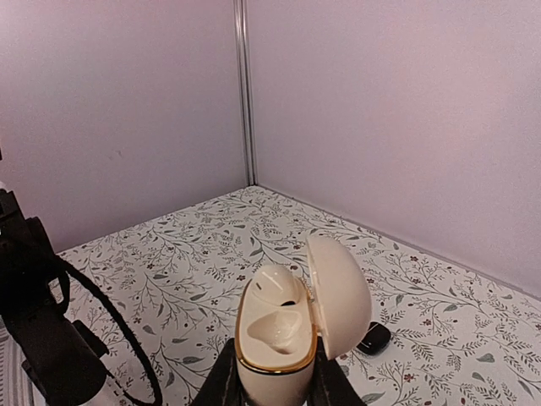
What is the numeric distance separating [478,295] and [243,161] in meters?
0.838

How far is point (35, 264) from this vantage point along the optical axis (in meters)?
0.169

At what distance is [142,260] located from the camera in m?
0.598

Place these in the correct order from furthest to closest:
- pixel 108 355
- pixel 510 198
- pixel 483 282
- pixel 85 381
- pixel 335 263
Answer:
pixel 483 282, pixel 510 198, pixel 108 355, pixel 85 381, pixel 335 263

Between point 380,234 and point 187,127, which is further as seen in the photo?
point 187,127

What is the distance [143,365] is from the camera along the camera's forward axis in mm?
341

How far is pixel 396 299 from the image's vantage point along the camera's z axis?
0.444 meters

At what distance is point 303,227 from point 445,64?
49.3cm

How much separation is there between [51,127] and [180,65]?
415 millimetres

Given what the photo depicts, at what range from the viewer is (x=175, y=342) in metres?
0.388

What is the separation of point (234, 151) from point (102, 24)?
604 millimetres

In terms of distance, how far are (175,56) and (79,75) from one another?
29.1 centimetres

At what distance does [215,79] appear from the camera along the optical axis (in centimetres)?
86.4

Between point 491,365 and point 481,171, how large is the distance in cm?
34.6

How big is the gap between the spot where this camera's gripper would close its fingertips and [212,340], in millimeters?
350

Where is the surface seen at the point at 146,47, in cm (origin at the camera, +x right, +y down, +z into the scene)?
(-35.6, -43.8, 69.1)

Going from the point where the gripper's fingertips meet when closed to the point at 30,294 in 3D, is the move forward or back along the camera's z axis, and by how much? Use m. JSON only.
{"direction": "forward", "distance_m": 0.076}

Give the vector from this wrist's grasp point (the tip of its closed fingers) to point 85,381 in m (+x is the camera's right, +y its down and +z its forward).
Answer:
(-0.144, 0.086, 0.065)

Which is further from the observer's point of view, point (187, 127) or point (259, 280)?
point (187, 127)

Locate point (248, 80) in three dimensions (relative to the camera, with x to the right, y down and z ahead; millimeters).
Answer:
(-75, -404, 910)

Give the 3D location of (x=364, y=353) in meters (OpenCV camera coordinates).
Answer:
(0.131, 0.214, 0.351)

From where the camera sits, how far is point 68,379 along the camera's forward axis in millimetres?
145

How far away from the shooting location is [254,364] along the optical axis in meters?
0.062

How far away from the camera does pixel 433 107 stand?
48.9 centimetres

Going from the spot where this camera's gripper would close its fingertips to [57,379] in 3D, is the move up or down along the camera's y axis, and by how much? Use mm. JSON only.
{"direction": "down", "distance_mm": 73}

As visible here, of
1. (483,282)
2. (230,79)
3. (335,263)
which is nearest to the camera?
(335,263)

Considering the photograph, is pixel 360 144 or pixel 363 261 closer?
pixel 363 261
